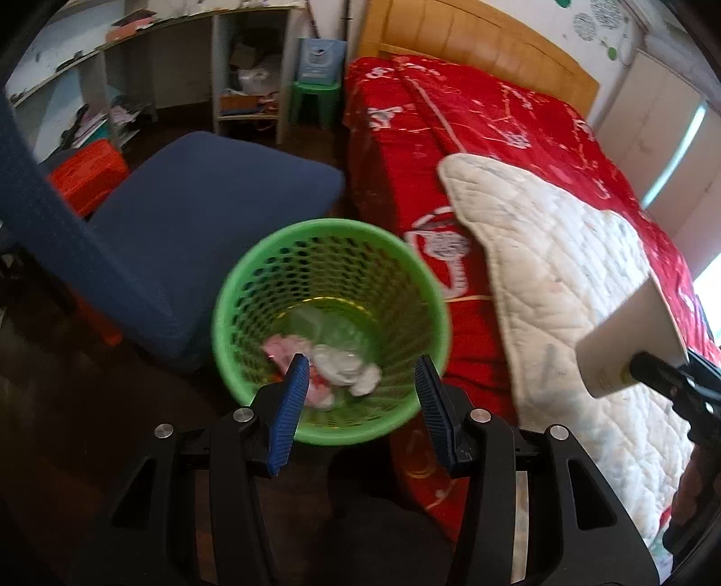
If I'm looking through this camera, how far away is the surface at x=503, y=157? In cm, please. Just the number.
51.6
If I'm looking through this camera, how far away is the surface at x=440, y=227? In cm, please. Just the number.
41.7
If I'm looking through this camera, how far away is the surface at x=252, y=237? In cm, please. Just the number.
35.8
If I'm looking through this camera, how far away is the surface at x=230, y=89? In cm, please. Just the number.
102.5
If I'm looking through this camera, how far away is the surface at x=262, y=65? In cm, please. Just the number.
100.5
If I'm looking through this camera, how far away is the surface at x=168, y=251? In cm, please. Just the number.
31.1
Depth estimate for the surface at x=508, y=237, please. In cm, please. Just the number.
32.2
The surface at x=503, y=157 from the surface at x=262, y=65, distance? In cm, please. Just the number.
129.1
